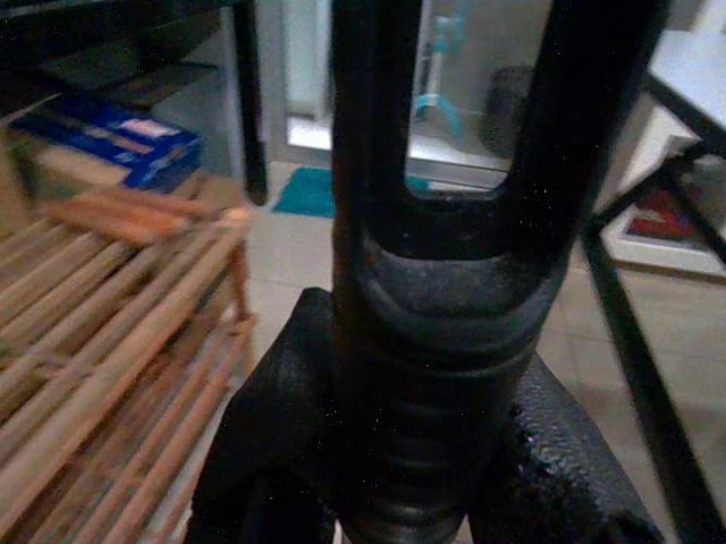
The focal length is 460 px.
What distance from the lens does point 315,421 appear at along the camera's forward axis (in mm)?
58

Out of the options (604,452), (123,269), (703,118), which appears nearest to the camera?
(604,452)

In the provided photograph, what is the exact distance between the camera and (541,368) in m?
0.068

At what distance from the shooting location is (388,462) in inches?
2.37

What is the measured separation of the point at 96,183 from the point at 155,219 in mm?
208

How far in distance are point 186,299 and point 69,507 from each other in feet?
0.938

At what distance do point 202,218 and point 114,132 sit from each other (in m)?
0.331

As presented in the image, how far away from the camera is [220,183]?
3.385 feet

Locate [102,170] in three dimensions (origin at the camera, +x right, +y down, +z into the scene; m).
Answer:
(-0.414, -0.156, 0.716)

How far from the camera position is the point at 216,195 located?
1.005 m

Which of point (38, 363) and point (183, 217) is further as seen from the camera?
point (183, 217)

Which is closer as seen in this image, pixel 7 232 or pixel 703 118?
pixel 703 118

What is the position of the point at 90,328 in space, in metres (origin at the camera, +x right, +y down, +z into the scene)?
(-0.283, 0.059, 0.469)

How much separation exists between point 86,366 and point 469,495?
0.438 metres

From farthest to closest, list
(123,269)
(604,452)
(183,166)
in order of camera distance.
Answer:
(183,166)
(123,269)
(604,452)

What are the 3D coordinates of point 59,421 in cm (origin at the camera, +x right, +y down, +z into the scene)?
(-24.6, 12.0, 36.7)

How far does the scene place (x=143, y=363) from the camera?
445mm

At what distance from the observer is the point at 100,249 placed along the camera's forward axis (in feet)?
1.910

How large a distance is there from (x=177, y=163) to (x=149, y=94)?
0.363 m

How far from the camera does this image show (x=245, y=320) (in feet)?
2.416

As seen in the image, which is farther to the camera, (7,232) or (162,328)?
(7,232)

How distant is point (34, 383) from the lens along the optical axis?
40.8 cm

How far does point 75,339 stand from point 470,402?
1.639ft
